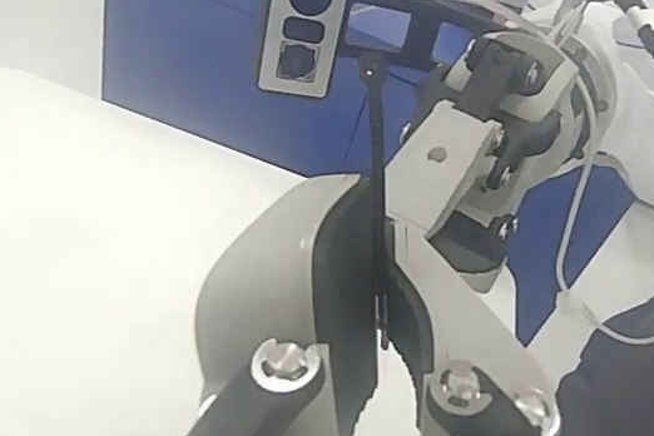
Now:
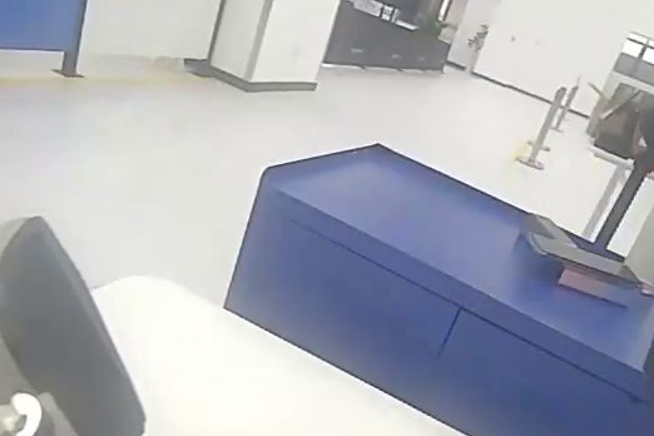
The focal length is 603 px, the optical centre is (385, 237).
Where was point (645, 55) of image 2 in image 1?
out of view
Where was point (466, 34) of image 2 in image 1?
out of view
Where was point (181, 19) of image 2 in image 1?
out of view
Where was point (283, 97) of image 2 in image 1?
out of view
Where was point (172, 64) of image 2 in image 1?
out of view
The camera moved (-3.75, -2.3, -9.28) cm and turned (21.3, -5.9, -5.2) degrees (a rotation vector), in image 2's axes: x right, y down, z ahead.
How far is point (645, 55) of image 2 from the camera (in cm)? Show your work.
In image 1: out of view, so can't triangulate
Estimated depth ≈ 643.8 cm
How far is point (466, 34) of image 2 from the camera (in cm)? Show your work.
In image 1: out of view, so can't triangulate
Estimated depth ≈ 708.1 cm
